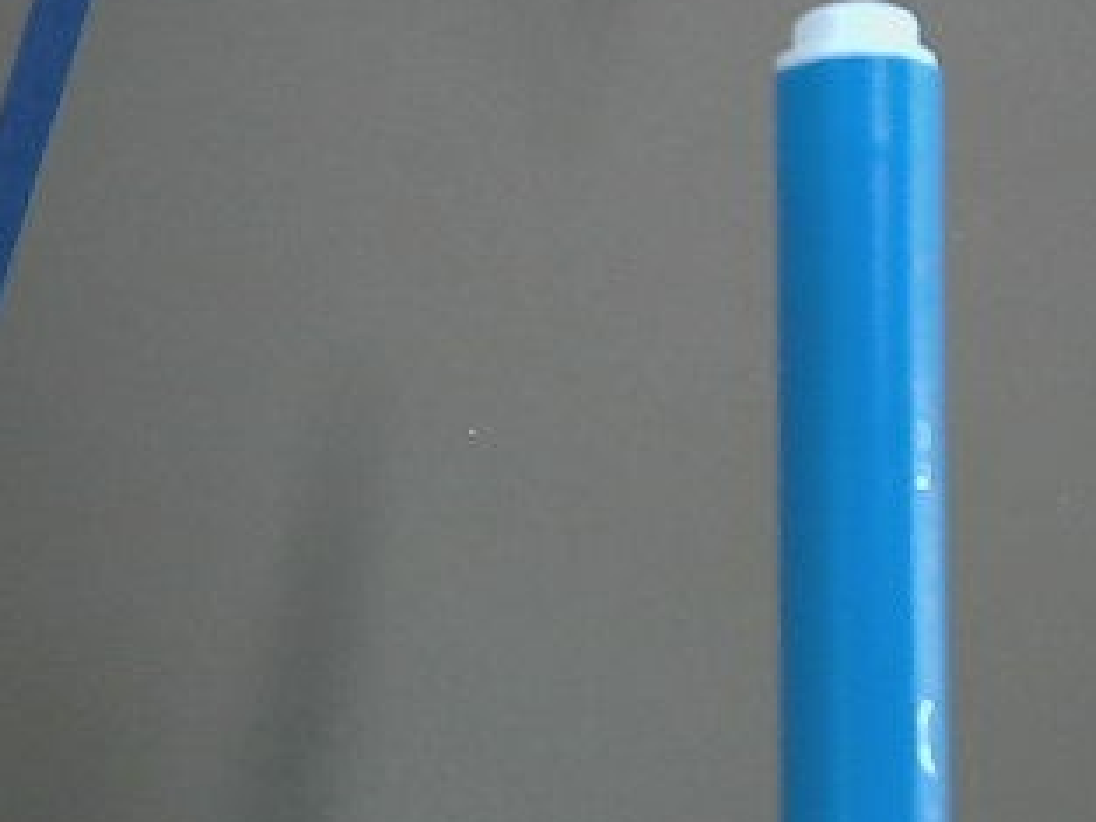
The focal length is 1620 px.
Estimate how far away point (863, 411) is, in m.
0.142
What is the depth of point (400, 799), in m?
0.341
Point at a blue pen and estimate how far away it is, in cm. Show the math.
Position in the image: (856, 75)
Opposite edges: (784, 562), (945, 560)
Apparent size = sqrt((945 - 784)**2 + (562 - 560)**2) = 161 px
True size ~ 1.4 cm
Distance from the camera = focal length * true size / apparent size = 1620 * 1.4 / 161 = 14.1 cm
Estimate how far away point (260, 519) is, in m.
0.330
